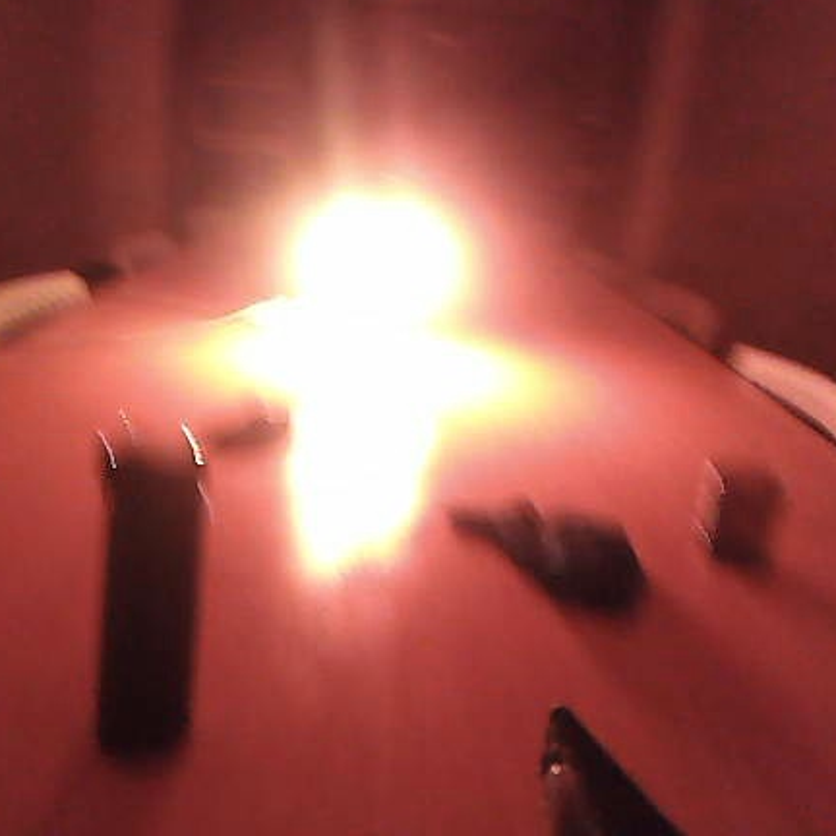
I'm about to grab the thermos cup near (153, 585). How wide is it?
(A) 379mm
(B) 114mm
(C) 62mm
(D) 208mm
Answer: C
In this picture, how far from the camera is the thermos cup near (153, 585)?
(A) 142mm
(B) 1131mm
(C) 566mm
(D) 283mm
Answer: C
